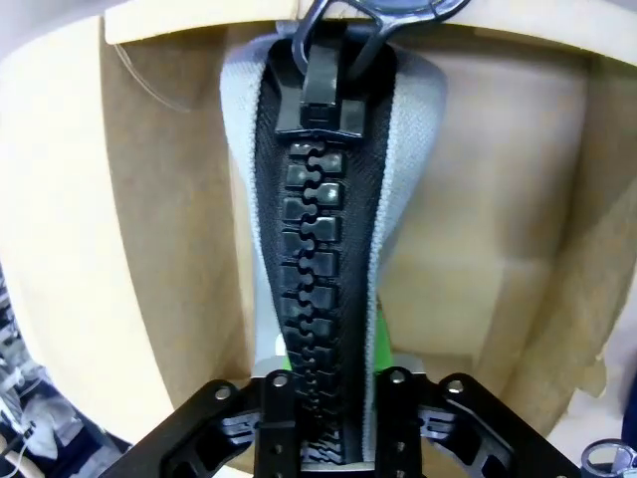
(1) Find out if the box at <159, 258> is farther than 8 centimetres from the camera
Solution: yes
(2) Tell me the distance from the camera to pixel <533, 452>. Give it in cm. Roughly is fine.
Solution: 7 centimetres
(3) Distance of the grey pouch at <398, 150> from the lens? Give it in cm. Roughly is fine.
Solution: 8 centimetres
(4) In terms of distance from the camera, does pixel <51, 172> exceed pixel <302, 168>?
Solution: yes
(5) How much deeper does pixel <131, 46> sit in the image than pixel <379, 148>? Give it in cm. Roughly is fine.
Solution: 2 centimetres
